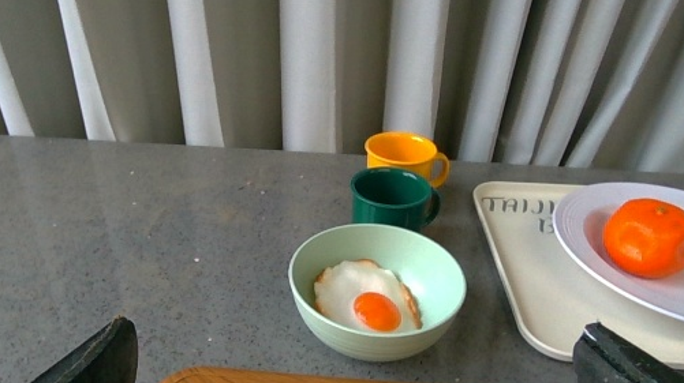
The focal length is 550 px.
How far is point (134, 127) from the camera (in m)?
0.732
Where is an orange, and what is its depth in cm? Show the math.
Pixel: (653, 239)
Edge pixels: (639, 276), (664, 202)
Apparent size = √((664 - 639)² + (276 - 202)²) = 78 px
Actual size ≈ 6.7 cm
Distance = focal length · actual size / apparent size = 550 · 6.7 / 78 = 47.2 cm
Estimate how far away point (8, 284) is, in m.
0.478
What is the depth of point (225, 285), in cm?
47.7
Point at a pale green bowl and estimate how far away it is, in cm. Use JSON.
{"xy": [422, 263], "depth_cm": 44.5}
